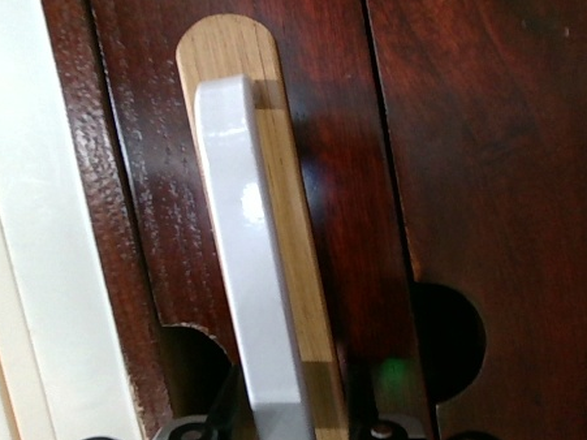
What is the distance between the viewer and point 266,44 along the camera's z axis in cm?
14.3

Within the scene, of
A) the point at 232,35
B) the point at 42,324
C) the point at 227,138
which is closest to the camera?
the point at 227,138

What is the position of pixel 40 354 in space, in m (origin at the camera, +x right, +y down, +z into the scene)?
(-0.082, 0.044, 0.171)

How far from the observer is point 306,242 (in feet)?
0.486

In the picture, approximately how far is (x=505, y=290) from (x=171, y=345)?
10.8 cm

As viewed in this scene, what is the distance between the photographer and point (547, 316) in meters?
0.154

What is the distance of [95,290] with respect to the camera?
0.166m

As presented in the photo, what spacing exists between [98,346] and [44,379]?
0.022 meters

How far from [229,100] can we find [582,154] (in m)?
0.105

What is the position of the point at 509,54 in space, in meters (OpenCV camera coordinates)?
(0.063, -0.049, 0.141)

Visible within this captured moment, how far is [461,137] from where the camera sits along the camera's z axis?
0.147m

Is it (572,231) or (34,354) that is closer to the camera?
(572,231)

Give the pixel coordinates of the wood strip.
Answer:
(288, 237)

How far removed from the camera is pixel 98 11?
151 mm

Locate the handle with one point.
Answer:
(251, 290)

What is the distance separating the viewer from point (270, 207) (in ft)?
0.409

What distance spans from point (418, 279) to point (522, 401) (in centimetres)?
5.4

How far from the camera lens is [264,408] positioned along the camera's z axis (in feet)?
0.430
